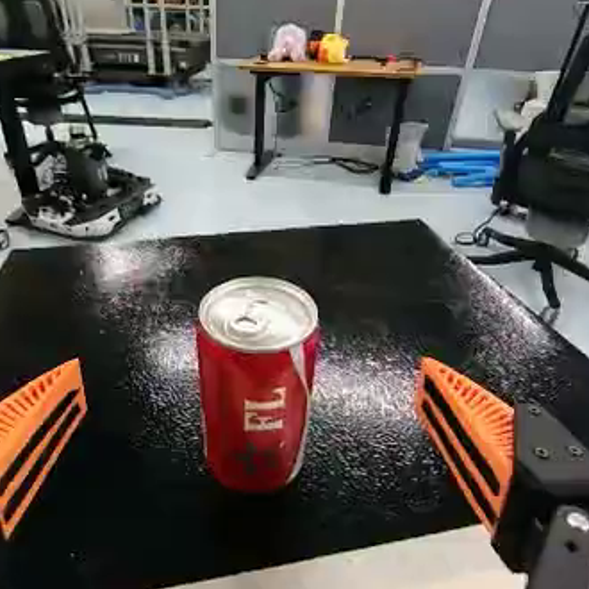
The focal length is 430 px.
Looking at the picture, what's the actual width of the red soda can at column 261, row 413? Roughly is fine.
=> 5 centimeters.
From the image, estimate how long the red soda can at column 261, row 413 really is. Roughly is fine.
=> 11 centimeters.
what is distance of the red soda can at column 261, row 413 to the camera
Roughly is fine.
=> 20 centimeters.
